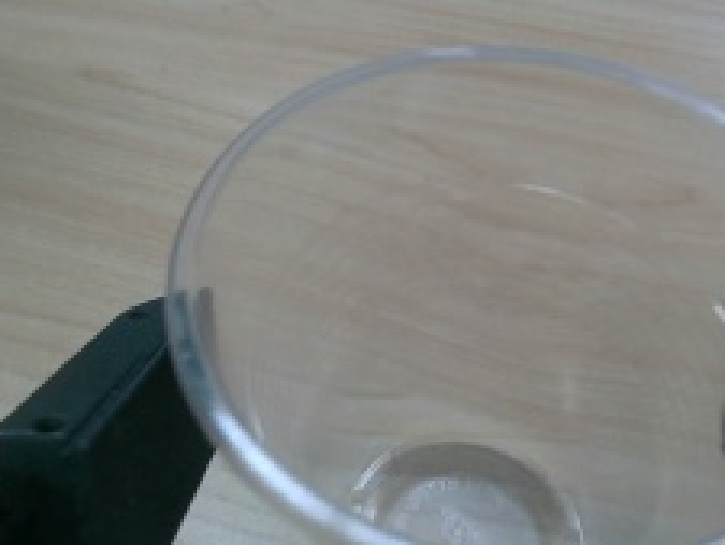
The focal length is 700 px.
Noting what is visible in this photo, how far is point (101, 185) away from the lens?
0.221 m

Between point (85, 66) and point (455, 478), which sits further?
point (85, 66)

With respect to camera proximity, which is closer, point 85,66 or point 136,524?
point 136,524

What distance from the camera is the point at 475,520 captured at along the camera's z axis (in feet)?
0.425

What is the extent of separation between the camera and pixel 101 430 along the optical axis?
2.68 inches

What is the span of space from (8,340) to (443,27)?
18.8 centimetres

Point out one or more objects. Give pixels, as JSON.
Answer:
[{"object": "clear plastic cup", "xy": [507, 366]}]

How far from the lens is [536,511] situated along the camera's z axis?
0.130m

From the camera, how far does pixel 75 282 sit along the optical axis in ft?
0.646

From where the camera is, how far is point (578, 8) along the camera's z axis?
0.917ft

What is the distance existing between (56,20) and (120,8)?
2.5 centimetres

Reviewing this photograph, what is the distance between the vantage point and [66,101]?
0.821 ft

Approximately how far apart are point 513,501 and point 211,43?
0.683ft

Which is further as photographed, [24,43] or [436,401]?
[24,43]

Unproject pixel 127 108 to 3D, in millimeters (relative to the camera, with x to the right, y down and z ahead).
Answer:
(-80, -56, 246)

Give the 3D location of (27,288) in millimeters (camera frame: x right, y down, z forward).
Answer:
(-90, 4, 196)

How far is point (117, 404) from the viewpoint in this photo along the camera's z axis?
7.2 centimetres

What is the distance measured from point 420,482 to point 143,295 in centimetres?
9.6
